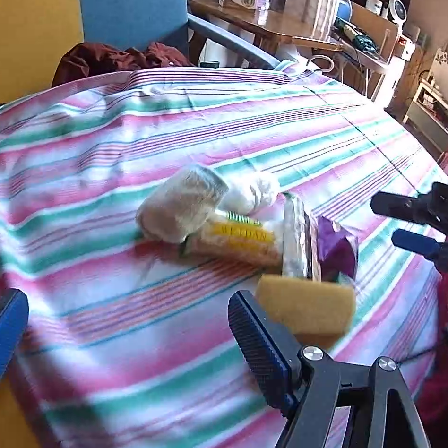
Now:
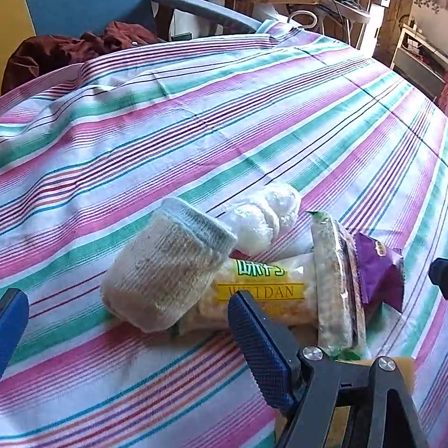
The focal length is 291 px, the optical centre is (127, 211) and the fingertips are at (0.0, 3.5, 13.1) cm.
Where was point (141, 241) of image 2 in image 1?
[169, 181]
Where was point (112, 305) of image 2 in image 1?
[145, 219]
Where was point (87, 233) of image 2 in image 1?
[126, 185]
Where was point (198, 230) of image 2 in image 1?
[206, 176]
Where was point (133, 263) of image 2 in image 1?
[163, 192]
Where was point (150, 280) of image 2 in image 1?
[174, 201]
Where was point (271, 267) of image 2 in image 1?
[251, 219]
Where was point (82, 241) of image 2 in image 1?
[122, 189]
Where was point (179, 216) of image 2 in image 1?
[195, 169]
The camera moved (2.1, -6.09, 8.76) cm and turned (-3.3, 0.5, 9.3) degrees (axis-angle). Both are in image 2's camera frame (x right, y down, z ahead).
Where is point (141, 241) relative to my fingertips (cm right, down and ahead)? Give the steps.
Match in image 1: (169, 181)
Lens distortion: small
With the camera's turn undone = (169, 181) rotated by (3.3, -0.5, -9.3) degrees = (160, 158)
Parallax in y = 158 - 241 = -83 px
Pixels from centre = 158 - 211 = -53 px
Depth = (focal length * move down - pixels from centre * move ahead) / parallax = (291 * (-6.09) - (-53) * 8.76) / (-83) = (-1772.19 - (-464.28)) / (-83) = -1307.91 / (-83) = 15.8 cm
Right of the camera = (x - centre x) * depth / focal length = (141 - 127) * 15.8 / 291 = 0.8 cm
Down from the camera = (y - centre y) * depth / focal length = (241 - 211) * 15.8 / 291 = 1.6 cm
From the fingertips = (right, down, depth) - fingertips = (0.8, 1.6, 15.8) - (0.0, 3.5, 13.1) = (0.8, -1.9, 2.7) cm
Between the fingers? no
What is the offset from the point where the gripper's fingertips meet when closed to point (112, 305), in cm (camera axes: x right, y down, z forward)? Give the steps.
Match in image 1: (145, 219)
Lens distortion: small
With the camera's turn undone = (145, 219) rotated by (3.3, -0.5, -9.3) degrees = (142, 199)
Parallax in y = 199 - 305 = -106 px
Pixels from centre = 199 - 211 = -12 px
Depth = (focal length * move down - pixels from centre * move ahead) / parallax = (291 * (-6.09) - (-12) * 8.76) / (-106) = (-1772.19 - (-105.12)) / (-106) = -1667.07 / (-106) = 15.7 cm
Right of the camera ≈ -0.8 cm
Down from the camera ≈ 5.3 cm
From the fingertips = (right, down, depth) - fingertips = (-0.8, 5.3, 15.7) - (0.0, 3.5, 13.1) = (-0.8, 1.8, 2.6) cm
Between the fingers? no
